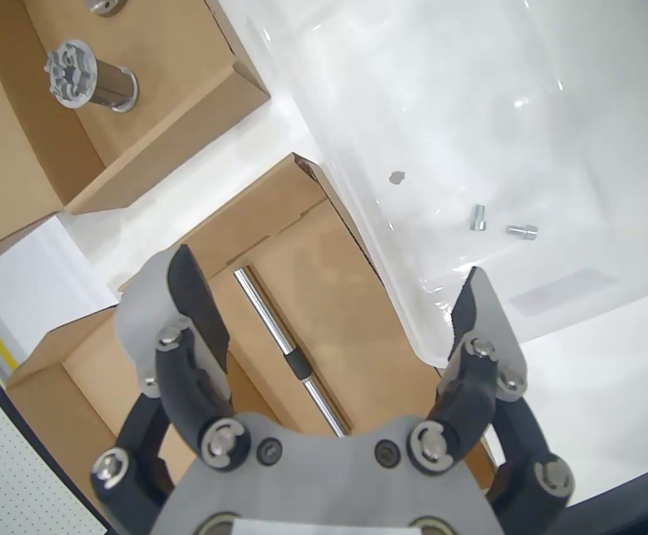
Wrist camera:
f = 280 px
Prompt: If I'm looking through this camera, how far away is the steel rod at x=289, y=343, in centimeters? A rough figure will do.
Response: approximately 30 centimeters

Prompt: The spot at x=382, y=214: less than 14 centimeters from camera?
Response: nope

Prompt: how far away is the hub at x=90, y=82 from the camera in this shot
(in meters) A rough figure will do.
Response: approximately 0.22 meters

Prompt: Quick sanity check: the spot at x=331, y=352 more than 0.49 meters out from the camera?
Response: nope

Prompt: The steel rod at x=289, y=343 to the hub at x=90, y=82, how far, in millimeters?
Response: approximately 303 millimeters

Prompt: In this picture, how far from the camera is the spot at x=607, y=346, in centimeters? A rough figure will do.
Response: approximately 25 centimeters

